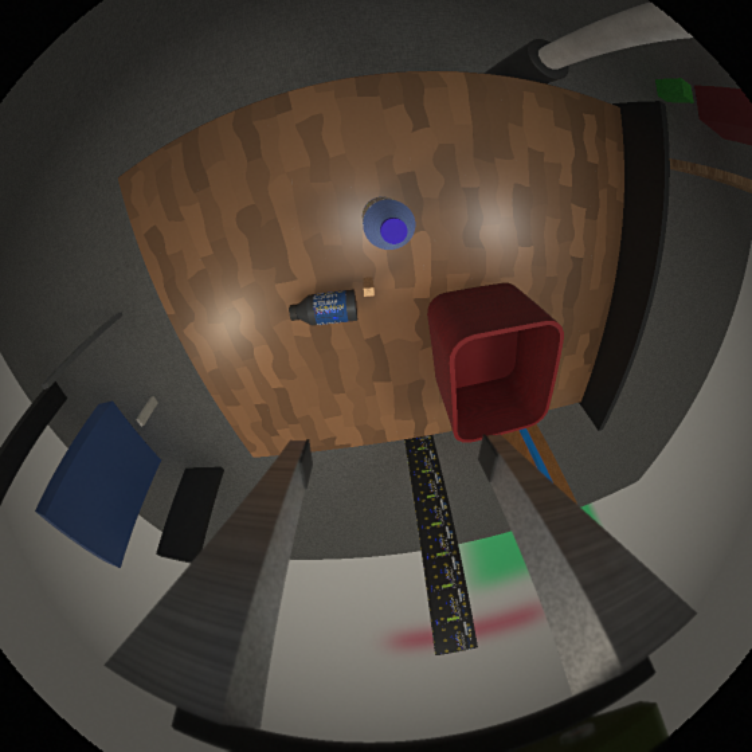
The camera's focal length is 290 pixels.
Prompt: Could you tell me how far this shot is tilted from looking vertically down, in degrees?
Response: 38°.

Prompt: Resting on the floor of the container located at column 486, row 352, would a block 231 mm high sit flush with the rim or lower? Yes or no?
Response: No.

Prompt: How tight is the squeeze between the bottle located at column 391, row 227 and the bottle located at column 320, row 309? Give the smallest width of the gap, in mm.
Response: 102 mm.

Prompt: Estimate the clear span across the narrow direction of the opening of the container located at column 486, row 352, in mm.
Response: 188 mm.

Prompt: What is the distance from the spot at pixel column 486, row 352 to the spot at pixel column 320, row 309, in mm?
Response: 367 mm.

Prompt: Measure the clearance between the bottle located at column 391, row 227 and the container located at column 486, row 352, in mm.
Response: 149 mm.

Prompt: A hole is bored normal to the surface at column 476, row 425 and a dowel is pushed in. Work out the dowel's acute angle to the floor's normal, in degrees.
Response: 90°.

